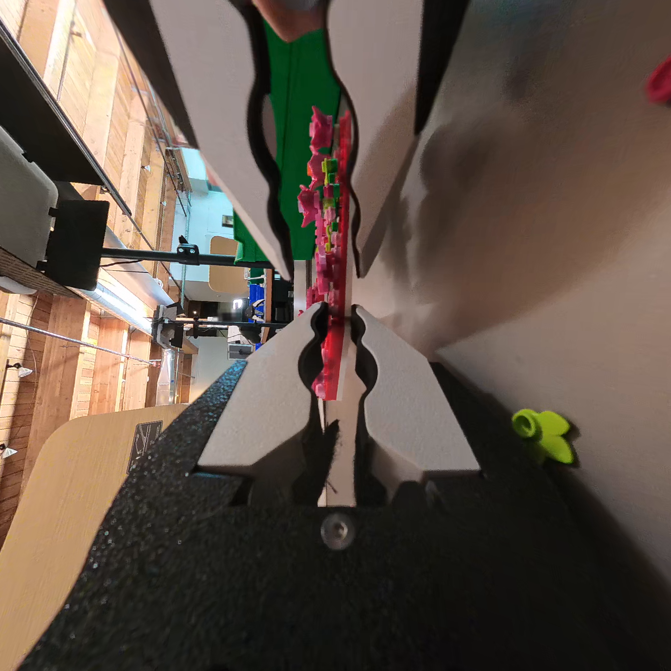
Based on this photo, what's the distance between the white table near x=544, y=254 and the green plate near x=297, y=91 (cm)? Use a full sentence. distance from the white table near x=544, y=254 to the green plate near x=297, y=91 is roughly 29.3 cm
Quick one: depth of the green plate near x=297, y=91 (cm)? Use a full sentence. Measured from the camera, the green plate near x=297, y=91 is 26.4 cm away.
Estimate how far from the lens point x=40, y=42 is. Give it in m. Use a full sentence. From the viewpoint of this photo, point x=40, y=42 is 3.157 m away.
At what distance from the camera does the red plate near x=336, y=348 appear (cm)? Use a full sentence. The depth of the red plate near x=336, y=348 is 14.0 cm.
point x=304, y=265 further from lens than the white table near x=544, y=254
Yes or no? Yes.
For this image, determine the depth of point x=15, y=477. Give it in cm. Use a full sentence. Point x=15, y=477 appears at a camera distance of 322.6 cm.
